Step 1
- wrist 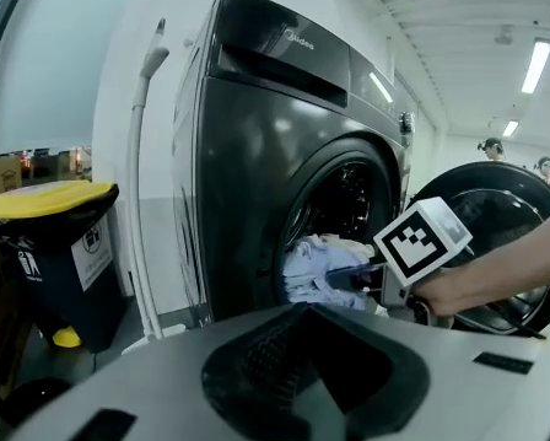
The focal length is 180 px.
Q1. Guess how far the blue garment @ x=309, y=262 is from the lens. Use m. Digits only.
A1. 0.29

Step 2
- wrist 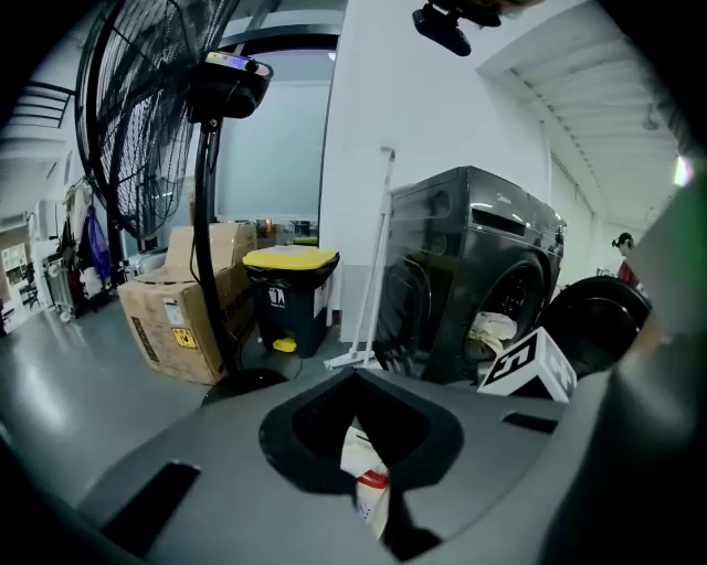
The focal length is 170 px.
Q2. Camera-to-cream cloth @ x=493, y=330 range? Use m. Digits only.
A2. 0.52

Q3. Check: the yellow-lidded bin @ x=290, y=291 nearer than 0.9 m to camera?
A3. yes

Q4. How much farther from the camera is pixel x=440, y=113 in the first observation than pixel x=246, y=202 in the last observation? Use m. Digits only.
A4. 1.96

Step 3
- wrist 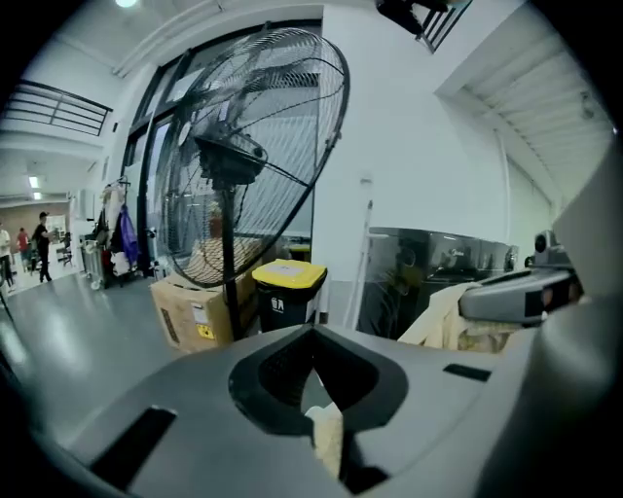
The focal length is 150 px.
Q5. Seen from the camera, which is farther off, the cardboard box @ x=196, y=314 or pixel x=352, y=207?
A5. pixel x=352, y=207

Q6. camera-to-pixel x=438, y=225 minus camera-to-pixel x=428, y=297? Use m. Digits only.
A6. 0.67

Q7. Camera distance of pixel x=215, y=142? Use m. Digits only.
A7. 0.29

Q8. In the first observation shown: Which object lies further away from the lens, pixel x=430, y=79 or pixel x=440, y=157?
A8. pixel x=440, y=157

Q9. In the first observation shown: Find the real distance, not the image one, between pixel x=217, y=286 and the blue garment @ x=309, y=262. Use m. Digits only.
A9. 0.14

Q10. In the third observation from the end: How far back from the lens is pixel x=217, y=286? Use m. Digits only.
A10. 0.23

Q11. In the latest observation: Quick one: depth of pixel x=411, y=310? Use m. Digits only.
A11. 0.36

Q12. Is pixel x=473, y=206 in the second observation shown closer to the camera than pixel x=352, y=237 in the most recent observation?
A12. yes

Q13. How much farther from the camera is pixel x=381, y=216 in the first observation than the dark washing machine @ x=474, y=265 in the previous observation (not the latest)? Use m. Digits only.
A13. 0.16

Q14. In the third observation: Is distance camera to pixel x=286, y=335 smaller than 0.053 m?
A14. no

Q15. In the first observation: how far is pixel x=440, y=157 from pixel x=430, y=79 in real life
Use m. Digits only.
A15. 2.77

